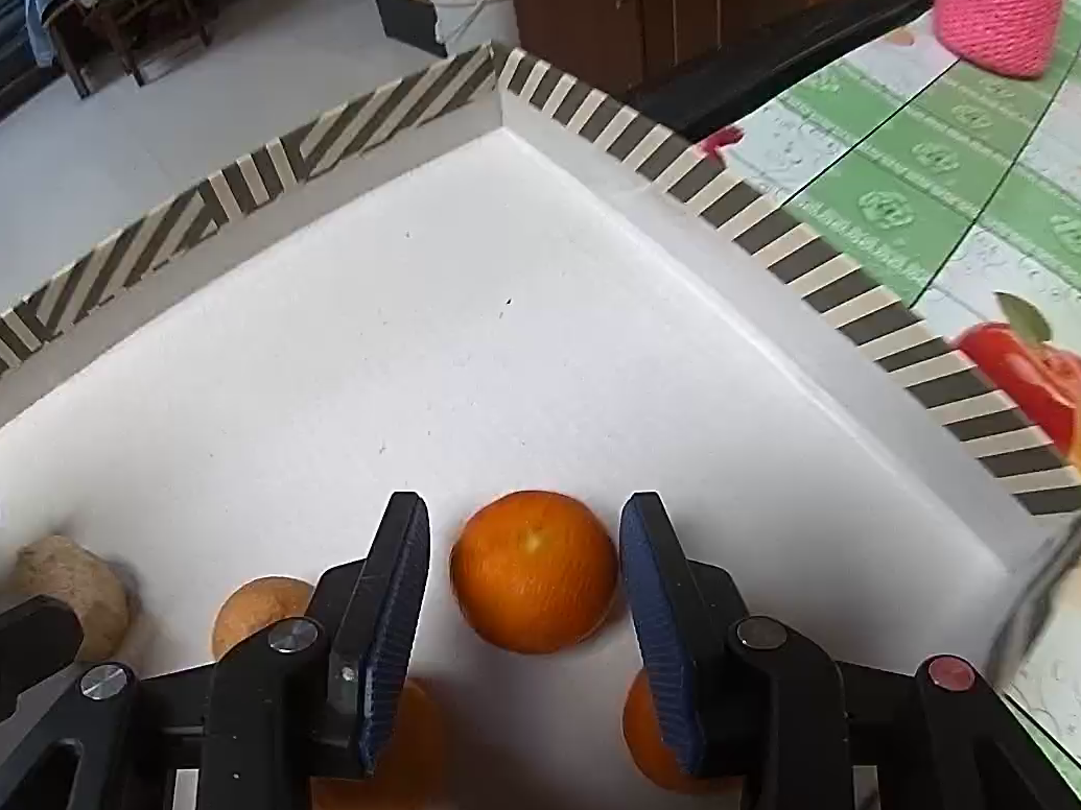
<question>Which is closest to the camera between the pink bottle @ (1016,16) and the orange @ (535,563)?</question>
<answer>The orange, it seems.</answer>
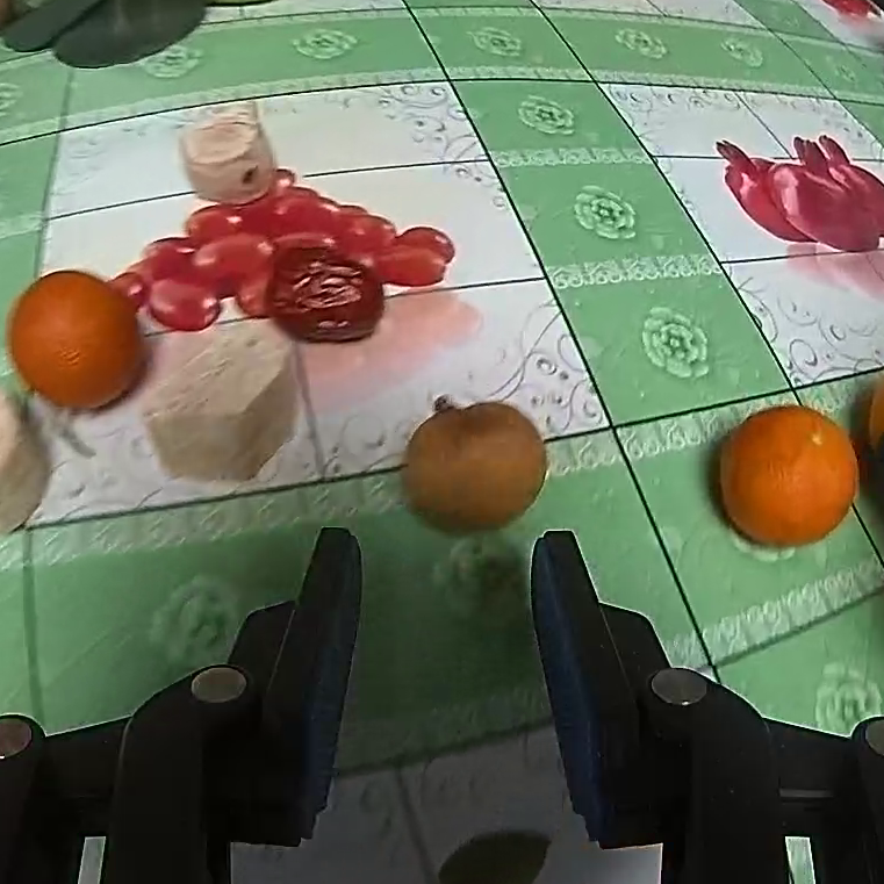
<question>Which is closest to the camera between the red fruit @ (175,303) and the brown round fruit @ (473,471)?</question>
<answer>The brown round fruit, it seems.</answer>
